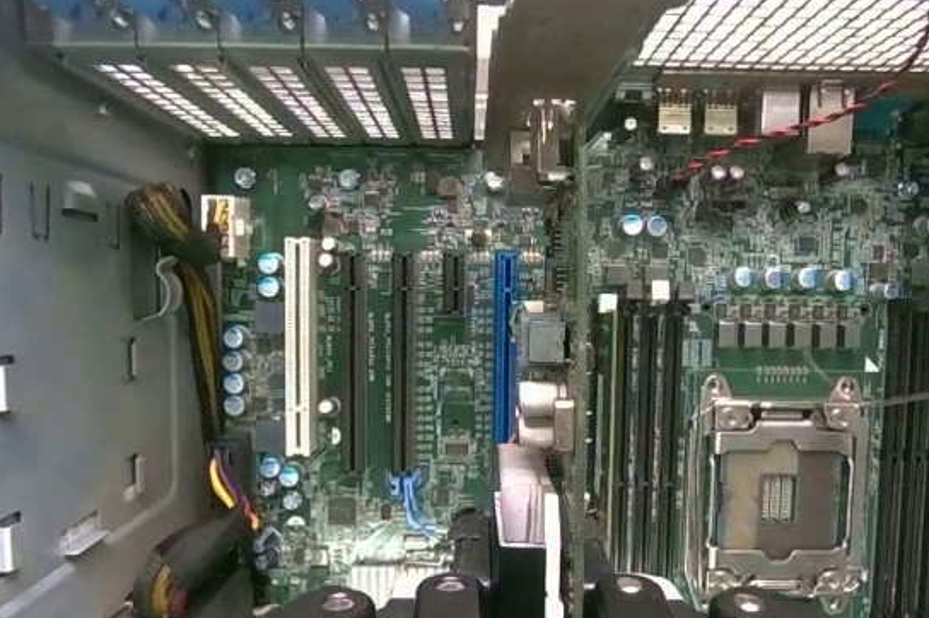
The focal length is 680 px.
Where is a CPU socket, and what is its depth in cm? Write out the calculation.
Location: (782, 463)
Endpoints: (698, 491), (864, 495)
Span in pixels = √((864 - 698)² + (495 - 491)²) = 166 px
Real span ≈ 7.1 cm
Depth = focal length · real span / span in pixels = 680 · 7.1 / 166 = 29.1 cm
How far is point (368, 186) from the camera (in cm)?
27.0
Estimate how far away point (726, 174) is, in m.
0.27
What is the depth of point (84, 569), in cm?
19.0
